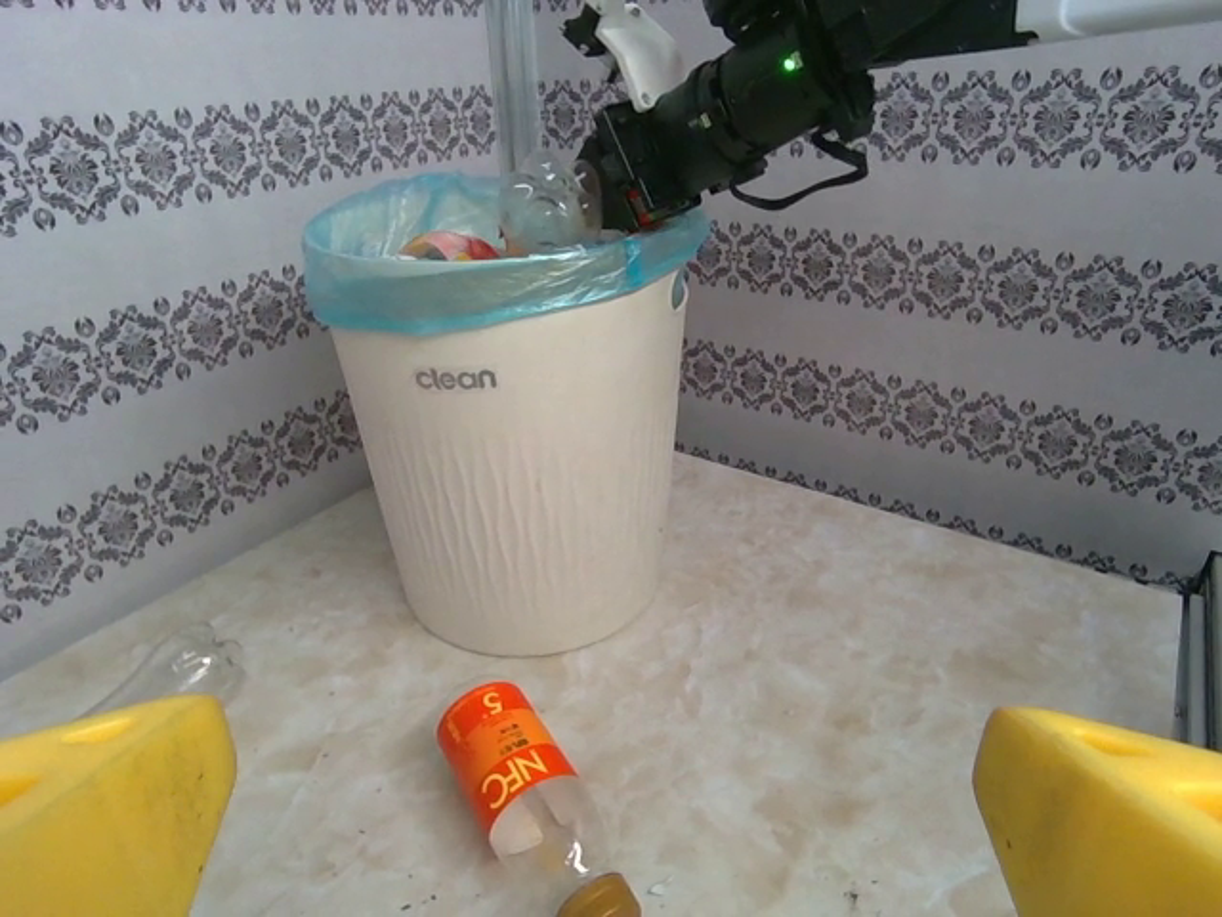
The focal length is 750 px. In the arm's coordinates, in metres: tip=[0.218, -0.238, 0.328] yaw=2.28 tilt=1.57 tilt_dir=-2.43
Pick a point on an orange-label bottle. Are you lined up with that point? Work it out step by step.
Orange-label bottle: pixel (501, 767)
Where the gripper would land, going straight down: below the image
Offset right in the image ~ -0.063 m
Offset up in the image ~ 0.220 m
Image right, in the arm's axes = (cos(yaw), sin(yaw)) = (cos(2.28), sin(2.28)) = (-0.651, 0.759)
Image up, in the arm's axes = (-sin(yaw), cos(yaw)) = (-0.759, -0.651)
Move = offset right * image right + offset up * image up = -0.063 * (-0.651, 0.759) + 0.220 * (-0.759, -0.651) = (-0.126, -0.191) m
Target = tip + move = (0.218, -0.238) + (-0.126, -0.191) = (0.092, -0.429) m
Distance to move = sqrt((-0.126)**2 + (-0.191)**2) = 0.229 m
Lined up (within 0.02 m)? 0.229 >= 0.02, so no
